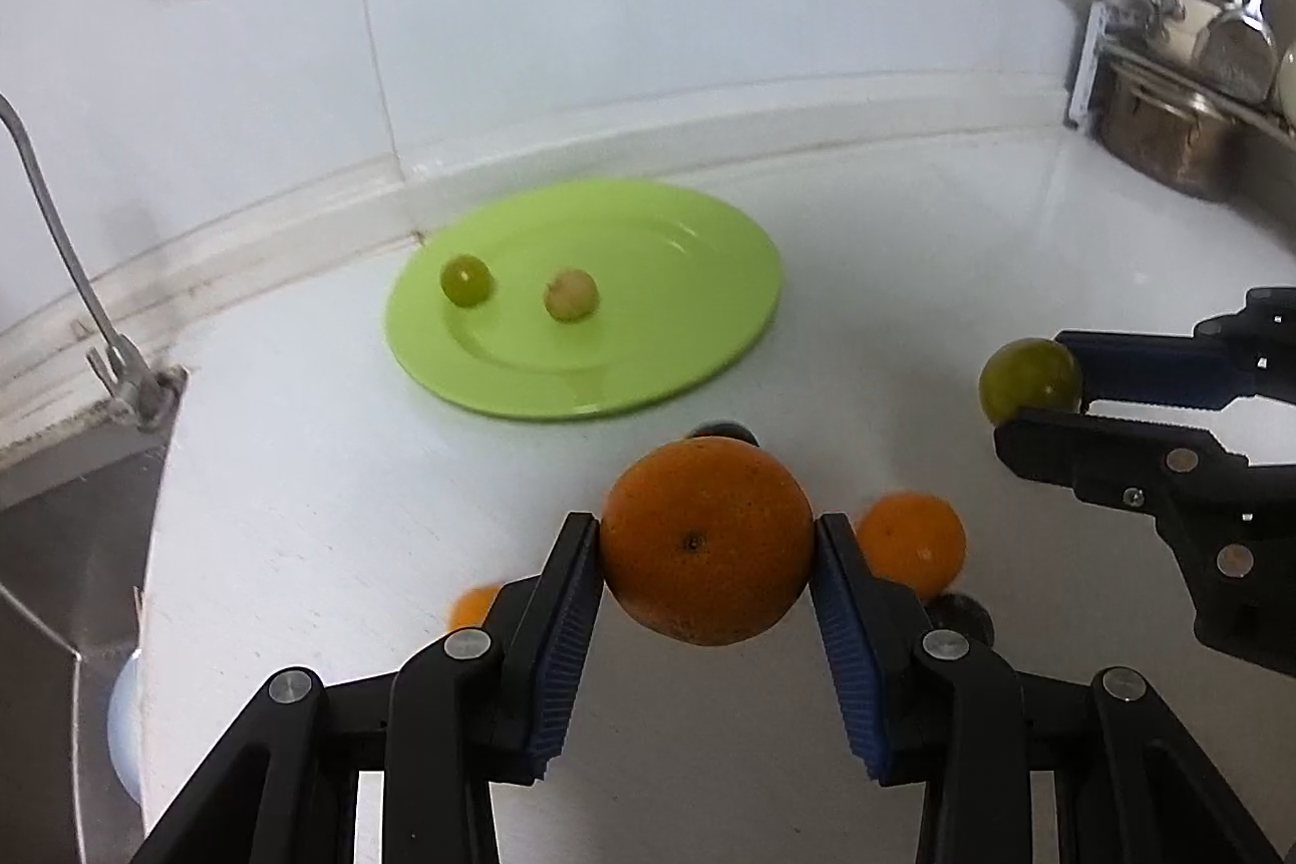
Which way, right or left, would the large orange at (703,526) travel in the picture if someone kicked it straight away from the dull green fruit at (1026,372)?
left

Raising the minimum range of a depth filter until one of the small orange at (910,535) or the large orange at (703,526) is dropped, which goes first?
the large orange

If the frame stays fixed, which way must the picture move to put the dull green fruit at (1026,372) in the centre, left or right?
left

If something moved straight from the lens to each object at the same pace, which trip, to the small orange at (910,535) or the large orange at (703,526), would be slower?
the small orange

Imagine wiping the image blank with a sideways stroke beginning at the right border. Does the small orange at (910,535) vanish ahead of the centre point?
yes

Setting something down next to the large orange at (703,526) but not between the large orange at (703,526) and the small orange at (910,535), which side of the large orange at (703,526) should it go, right or left?
left

